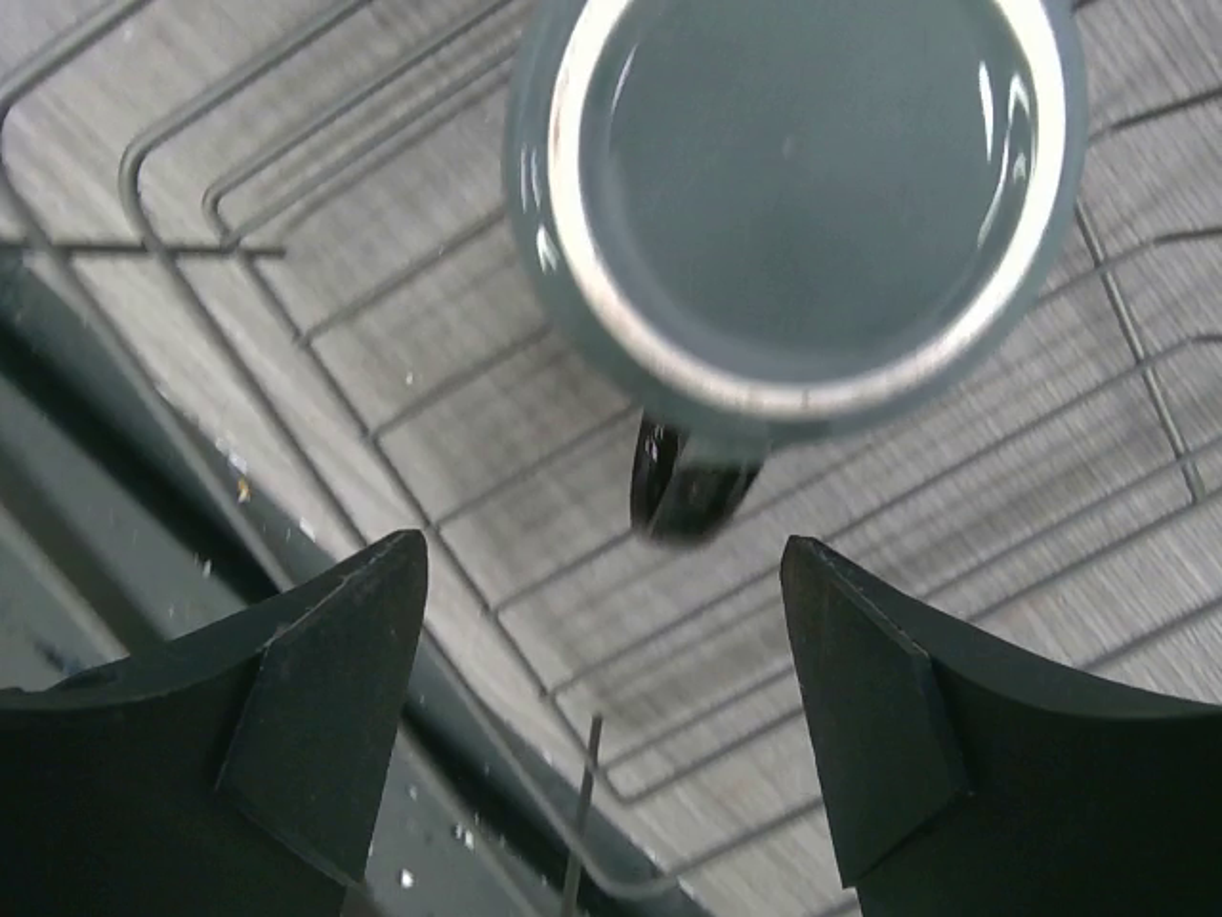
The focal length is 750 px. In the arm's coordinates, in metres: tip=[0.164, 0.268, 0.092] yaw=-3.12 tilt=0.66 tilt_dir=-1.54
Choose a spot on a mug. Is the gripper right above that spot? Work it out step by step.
Mug: pixel (787, 209)
Spot straight below the gripper: (606, 464)
Gap right in the image ≈ 0.026 m
Gap up in the image ≈ 0.061 m
Image right, in the arm's axes = (cos(yaw), sin(yaw)) = (cos(-3.12), sin(-3.12)) = (-1.000, -0.022)
Image up, in the arm's axes = (-sin(yaw), cos(yaw)) = (0.022, -1.000)
Move = gap right × image right + gap up × image up = 0.026 × (-1.000, -0.022) + 0.061 × (0.022, -1.000) = (-0.025, -0.062) m
Goal = tip + move = (0.164, 0.268) + (-0.025, -0.062) = (0.139, 0.206) m
Length of the move = √((-0.025)² + (-0.062)²) = 0.067 m
Lined up (within 0.02 m)? 0.067 ≥ 0.02, so no
